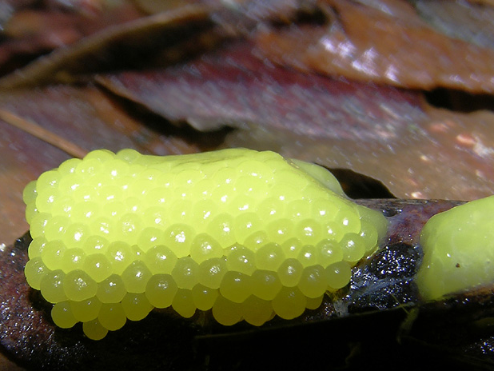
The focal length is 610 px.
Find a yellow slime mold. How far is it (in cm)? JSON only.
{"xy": [189, 235], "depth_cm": 3.4}
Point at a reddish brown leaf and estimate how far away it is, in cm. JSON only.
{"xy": [265, 97], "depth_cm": 5.3}
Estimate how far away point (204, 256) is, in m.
0.03
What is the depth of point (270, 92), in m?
0.05
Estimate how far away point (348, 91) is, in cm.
5.3
